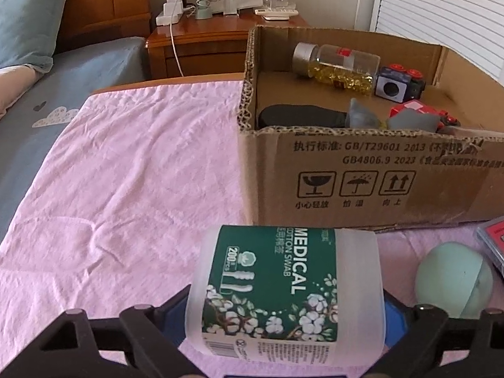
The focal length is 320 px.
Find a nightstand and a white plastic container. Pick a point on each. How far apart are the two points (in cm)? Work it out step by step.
Nightstand: pixel (211, 46), depth ≈ 73.6 cm
White plastic container: pixel (275, 294), depth ≈ 12.1 cm
Gap across the image ≈ 51.2 cm
Depth gap = 73.6 − 12.1 = 61.5 cm
Distance = √(gap across the image² + depth gap²) = √(51.2² + 61.5²) = 80.0 cm
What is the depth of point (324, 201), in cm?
17.7
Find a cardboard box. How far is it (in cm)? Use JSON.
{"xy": [303, 176], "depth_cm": 16.2}
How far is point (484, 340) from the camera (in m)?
0.070
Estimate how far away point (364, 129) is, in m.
0.147
